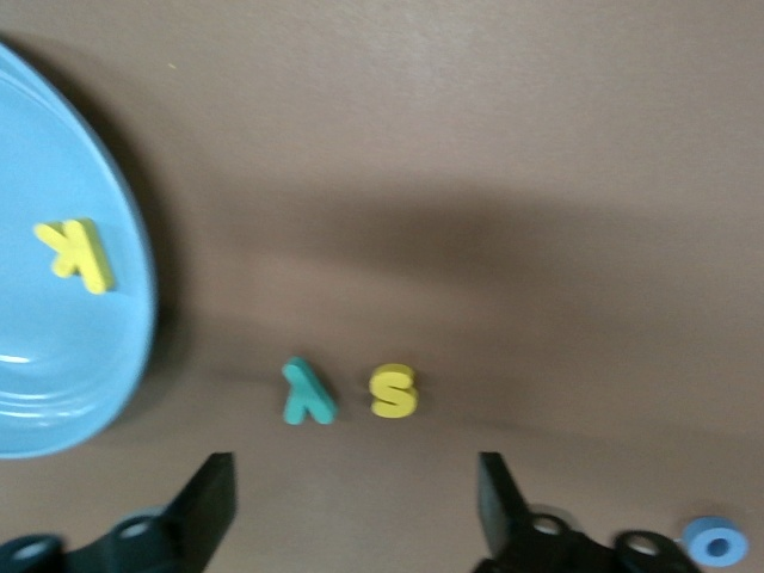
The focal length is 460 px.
The correct sideways move for the gripper to avoid the blue plate at pixel x=75, y=346 is to the right.
Which way the blue plate at pixel x=75, y=346 moves to reach the yellow letter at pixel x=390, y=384, left or right in the image: right.
